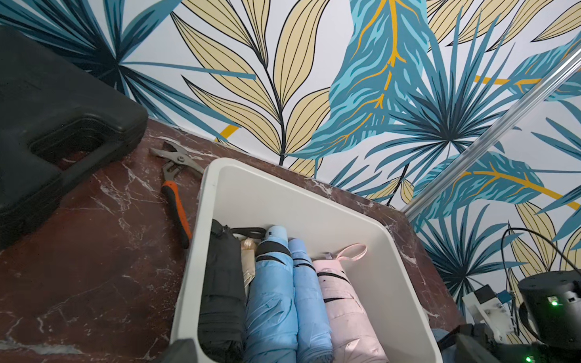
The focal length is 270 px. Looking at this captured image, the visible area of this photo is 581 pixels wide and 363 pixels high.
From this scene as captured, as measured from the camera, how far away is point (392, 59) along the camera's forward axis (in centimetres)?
57.5

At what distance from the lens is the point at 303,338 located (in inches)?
11.12

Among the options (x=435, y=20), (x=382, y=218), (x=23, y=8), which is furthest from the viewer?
(x=382, y=218)

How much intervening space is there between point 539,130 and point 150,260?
37.25 inches

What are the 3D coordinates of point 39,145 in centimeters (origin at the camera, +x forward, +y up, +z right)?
(31.6, 3.4, -26.0)

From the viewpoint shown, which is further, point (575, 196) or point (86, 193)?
point (575, 196)

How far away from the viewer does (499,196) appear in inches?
27.76

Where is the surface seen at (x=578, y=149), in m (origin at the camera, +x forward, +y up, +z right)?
(0.584, 0.076, 0.716)

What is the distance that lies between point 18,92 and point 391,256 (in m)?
0.491

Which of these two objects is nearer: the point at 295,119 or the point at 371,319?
the point at 371,319

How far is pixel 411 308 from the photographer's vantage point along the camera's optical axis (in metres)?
0.329

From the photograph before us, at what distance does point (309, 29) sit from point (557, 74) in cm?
69.7

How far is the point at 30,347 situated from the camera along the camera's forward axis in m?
0.248

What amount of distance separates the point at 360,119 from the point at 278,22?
280 mm

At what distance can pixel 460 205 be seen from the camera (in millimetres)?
797

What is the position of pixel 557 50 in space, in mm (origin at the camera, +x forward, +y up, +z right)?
(631, 320, 695)

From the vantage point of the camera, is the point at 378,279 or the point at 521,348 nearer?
the point at 521,348

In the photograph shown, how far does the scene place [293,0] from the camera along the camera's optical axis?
477mm

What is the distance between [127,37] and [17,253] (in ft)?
1.099

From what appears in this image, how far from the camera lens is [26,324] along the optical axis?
257mm

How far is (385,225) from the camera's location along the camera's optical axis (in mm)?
763

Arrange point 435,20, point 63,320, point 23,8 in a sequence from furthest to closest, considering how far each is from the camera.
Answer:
point 435,20 > point 23,8 > point 63,320

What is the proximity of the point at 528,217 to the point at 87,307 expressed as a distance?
901 millimetres
